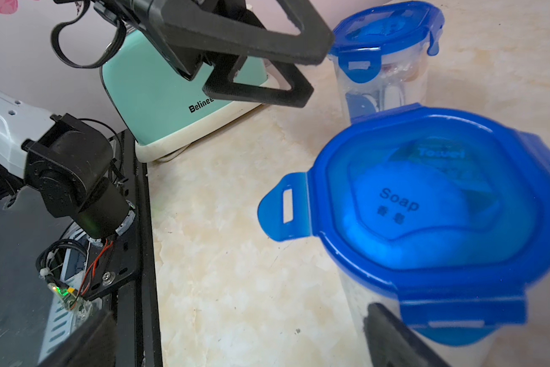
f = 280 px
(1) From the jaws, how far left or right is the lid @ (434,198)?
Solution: That's 0.072 metres right.
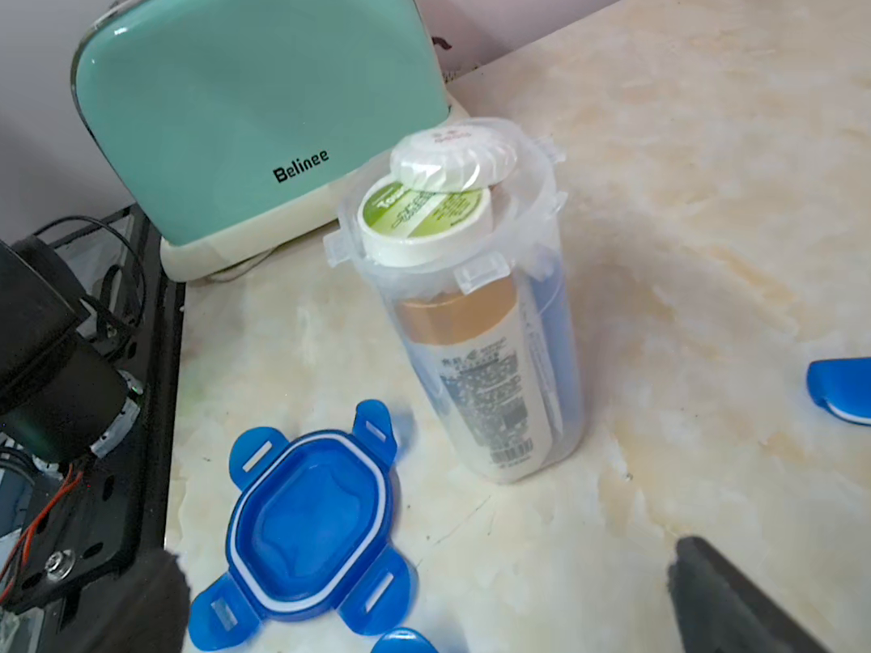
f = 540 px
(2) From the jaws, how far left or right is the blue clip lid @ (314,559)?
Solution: That's 0.055 metres left.
